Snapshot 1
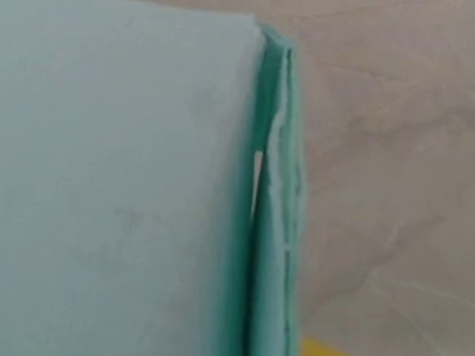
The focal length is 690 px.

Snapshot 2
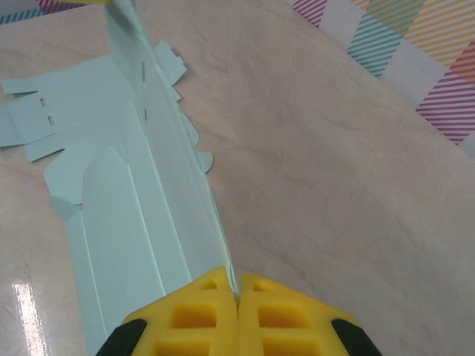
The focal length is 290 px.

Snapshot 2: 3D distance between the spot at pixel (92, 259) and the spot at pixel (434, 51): 55 cm
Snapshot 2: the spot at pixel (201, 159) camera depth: 42 cm
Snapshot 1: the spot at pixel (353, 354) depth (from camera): 19 cm
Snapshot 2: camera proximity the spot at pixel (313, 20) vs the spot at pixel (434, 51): the spot at pixel (434, 51)
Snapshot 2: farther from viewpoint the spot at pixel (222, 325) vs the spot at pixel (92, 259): the spot at pixel (92, 259)
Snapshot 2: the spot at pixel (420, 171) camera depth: 43 cm
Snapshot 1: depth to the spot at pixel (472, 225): 19 cm
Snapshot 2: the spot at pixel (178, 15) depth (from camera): 61 cm
